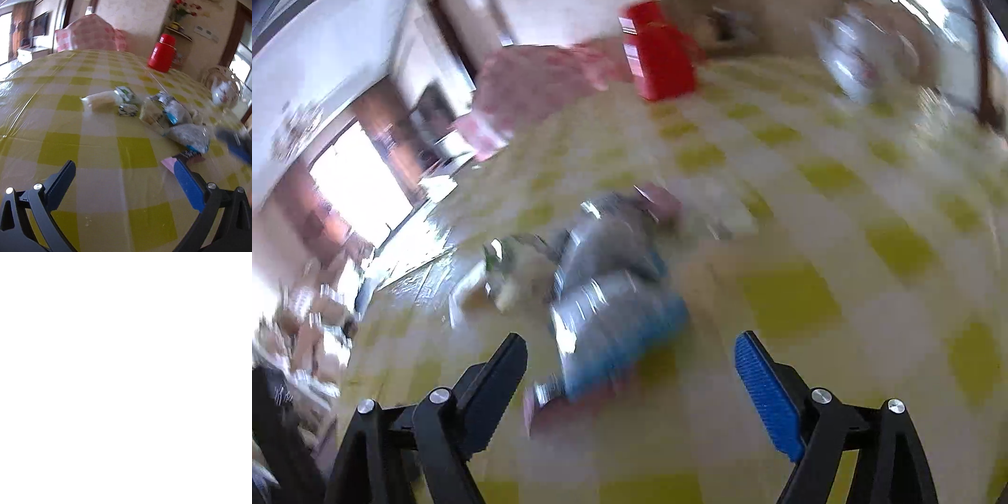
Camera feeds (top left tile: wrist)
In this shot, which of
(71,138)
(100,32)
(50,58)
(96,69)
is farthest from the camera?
(100,32)

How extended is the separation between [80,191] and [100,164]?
4.6cm

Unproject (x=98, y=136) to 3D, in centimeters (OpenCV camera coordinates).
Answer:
(-4.2, 1.6, 18.1)

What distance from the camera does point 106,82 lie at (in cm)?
32.9

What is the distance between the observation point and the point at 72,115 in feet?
0.649

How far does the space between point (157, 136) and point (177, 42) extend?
145.8 centimetres

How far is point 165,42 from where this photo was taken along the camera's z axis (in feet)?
1.731

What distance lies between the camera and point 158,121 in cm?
23.0

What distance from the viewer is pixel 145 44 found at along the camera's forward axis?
42.54 inches

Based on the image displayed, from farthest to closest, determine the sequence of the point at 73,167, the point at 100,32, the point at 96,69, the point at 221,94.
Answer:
the point at 100,32
the point at 221,94
the point at 96,69
the point at 73,167

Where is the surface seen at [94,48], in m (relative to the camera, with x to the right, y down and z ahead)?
(-0.300, -0.751, 0.951)

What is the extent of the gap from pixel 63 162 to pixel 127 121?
135 millimetres

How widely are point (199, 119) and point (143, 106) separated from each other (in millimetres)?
162

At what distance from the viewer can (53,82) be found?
0.886 ft

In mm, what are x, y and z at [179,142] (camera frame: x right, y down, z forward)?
(93, 28, 194)

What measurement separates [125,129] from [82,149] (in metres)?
0.083

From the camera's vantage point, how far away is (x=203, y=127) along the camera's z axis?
0.187m

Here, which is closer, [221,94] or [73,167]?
[73,167]

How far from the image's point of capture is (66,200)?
0.330 ft

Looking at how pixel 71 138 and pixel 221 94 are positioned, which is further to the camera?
pixel 221 94

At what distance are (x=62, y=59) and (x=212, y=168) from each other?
0.673 metres

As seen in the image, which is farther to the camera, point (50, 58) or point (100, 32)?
point (100, 32)

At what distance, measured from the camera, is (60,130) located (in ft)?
0.551
